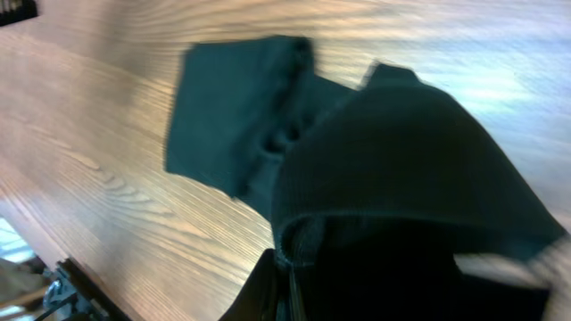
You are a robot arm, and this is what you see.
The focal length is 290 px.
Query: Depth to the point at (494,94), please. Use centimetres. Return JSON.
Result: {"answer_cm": 20.9}
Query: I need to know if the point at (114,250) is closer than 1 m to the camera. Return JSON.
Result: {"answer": true}
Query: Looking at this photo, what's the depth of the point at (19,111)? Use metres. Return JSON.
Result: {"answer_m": 0.624}
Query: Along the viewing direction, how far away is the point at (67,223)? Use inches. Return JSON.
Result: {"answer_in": 21.4}
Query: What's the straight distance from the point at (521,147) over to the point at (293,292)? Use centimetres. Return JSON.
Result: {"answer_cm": 21.9}
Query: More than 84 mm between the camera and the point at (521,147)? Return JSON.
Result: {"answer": true}
